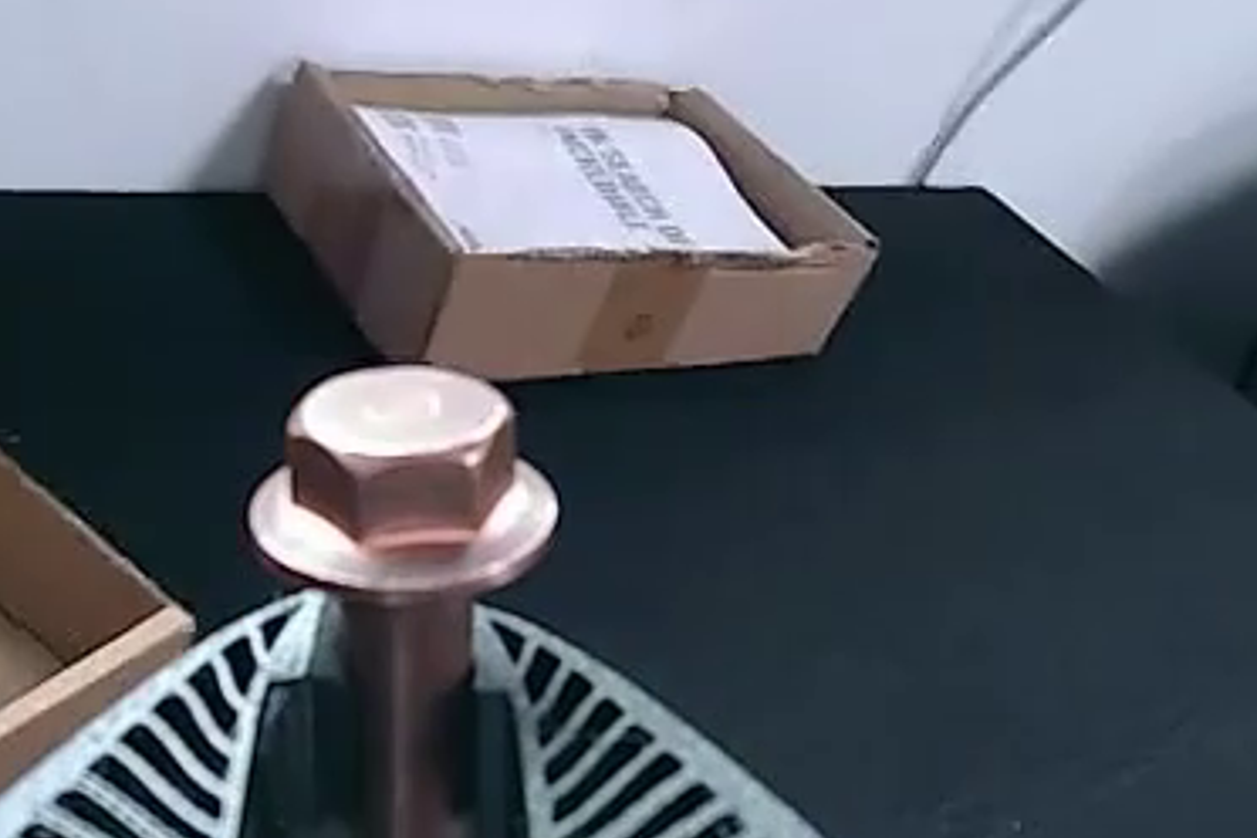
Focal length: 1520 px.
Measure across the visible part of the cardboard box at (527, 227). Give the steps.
True size ≈ 23.8 cm
Edges: (285, 215), (872, 246)
Apparent size = √((872 − 285)² + (246 − 215)²) = 588 px
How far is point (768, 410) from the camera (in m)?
0.592
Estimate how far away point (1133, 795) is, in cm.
44.8
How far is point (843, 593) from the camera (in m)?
0.499
